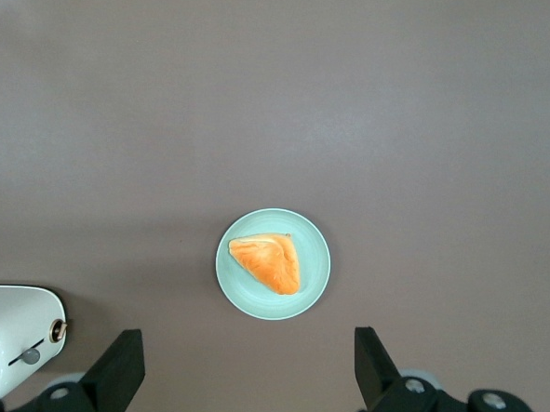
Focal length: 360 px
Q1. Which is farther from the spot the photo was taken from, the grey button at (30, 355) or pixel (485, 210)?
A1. pixel (485, 210)

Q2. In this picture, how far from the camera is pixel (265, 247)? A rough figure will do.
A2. 61 centimeters

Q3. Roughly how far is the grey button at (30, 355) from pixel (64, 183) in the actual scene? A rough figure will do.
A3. 28 centimeters

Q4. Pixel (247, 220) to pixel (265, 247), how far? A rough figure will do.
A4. 6 centimeters

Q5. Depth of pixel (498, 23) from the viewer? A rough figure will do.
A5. 61 centimeters

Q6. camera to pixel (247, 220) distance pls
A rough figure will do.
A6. 63 centimeters

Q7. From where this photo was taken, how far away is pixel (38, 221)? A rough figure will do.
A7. 64 centimeters

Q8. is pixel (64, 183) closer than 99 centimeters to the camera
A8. yep

